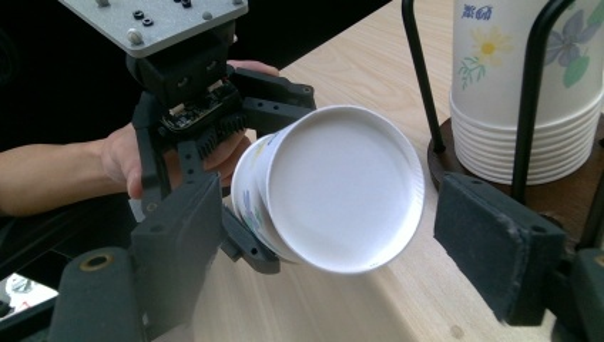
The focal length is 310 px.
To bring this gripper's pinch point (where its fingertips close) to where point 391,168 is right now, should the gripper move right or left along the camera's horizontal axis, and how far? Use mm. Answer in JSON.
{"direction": "right", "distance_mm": 21}

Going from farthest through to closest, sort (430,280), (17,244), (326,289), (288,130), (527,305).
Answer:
(17,244)
(326,289)
(430,280)
(288,130)
(527,305)

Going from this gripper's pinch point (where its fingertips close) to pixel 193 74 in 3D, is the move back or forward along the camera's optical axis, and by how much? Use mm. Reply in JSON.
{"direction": "forward", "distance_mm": 57}

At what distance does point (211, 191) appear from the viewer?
88 millimetres

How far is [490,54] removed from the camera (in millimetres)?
141

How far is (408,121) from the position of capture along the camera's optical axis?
0.28m

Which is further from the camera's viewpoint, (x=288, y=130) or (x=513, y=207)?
(x=288, y=130)

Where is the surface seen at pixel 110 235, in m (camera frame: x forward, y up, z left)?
(0.378, -0.080, 0.235)

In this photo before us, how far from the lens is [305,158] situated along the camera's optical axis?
9.9cm

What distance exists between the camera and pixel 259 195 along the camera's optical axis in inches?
4.19

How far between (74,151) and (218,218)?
26.5cm

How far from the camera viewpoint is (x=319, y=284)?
208 mm

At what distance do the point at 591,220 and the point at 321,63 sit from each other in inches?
14.07

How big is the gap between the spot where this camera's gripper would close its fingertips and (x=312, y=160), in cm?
1.7

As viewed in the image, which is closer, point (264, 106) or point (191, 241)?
point (191, 241)

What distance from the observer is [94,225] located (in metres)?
0.36

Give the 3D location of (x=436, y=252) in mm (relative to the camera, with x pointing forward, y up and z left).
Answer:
(190, -51, -83)

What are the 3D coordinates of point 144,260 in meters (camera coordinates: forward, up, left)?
(0.065, -0.019, 0.033)

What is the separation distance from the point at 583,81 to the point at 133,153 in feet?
0.81

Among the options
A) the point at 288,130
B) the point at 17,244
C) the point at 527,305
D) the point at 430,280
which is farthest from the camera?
the point at 17,244

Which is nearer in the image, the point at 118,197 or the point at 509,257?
the point at 509,257

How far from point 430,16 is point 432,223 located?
1.014ft

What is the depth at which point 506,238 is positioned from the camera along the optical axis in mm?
69

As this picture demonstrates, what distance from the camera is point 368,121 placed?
10.1 cm

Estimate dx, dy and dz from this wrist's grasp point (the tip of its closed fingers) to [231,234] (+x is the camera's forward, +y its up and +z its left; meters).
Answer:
(0.034, -0.024, 0.042)

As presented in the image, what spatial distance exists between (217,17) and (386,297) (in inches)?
7.14

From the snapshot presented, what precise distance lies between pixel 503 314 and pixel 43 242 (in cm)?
44.5
